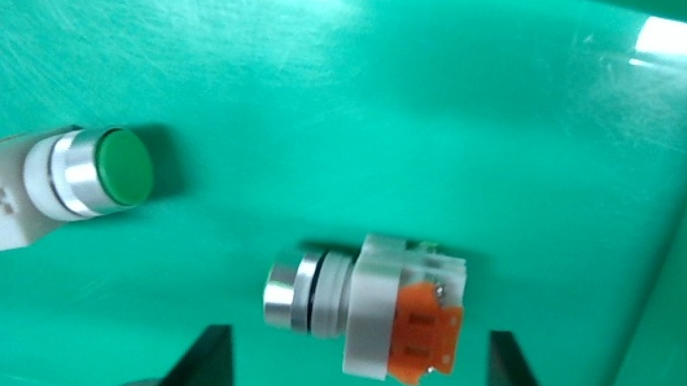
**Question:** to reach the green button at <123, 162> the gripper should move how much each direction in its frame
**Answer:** left: 0.073m, up: 0.067m and back: 0.004m

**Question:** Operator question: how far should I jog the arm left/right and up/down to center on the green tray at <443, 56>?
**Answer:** right: 0.026m and up: 0.099m

